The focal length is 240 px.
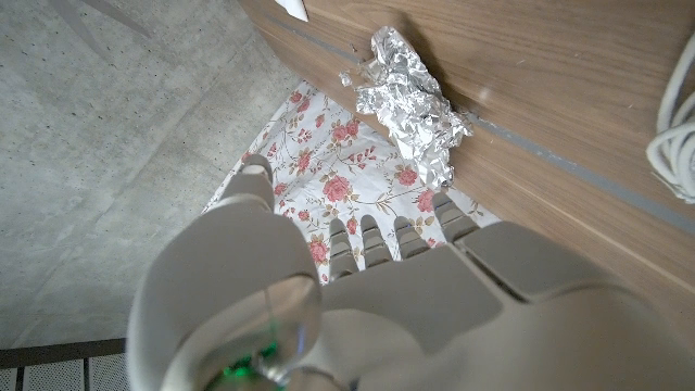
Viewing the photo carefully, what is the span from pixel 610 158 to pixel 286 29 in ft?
2.31

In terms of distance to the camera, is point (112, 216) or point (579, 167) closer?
point (579, 167)

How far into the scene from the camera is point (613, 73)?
0.17 meters

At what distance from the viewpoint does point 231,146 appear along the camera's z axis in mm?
1084

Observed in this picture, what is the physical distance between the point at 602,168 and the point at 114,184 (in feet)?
4.19

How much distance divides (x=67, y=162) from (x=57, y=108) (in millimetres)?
166

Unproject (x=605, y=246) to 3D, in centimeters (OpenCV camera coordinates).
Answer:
(35.0, 5.5, 32.1)

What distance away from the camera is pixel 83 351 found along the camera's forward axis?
114.1cm

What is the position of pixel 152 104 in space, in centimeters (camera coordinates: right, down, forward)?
(-65.5, -30.5, 83.3)

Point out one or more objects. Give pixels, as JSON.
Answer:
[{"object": "foil", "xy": [413, 98]}]

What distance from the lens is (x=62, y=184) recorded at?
31.48 inches

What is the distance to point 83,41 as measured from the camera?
663 mm

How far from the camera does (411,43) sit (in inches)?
12.36

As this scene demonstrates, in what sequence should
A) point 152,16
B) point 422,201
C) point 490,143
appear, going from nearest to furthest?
1. point 490,143
2. point 422,201
3. point 152,16

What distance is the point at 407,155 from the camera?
507 millimetres

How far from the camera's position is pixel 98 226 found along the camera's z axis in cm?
93.3

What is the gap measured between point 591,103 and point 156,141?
1.15m
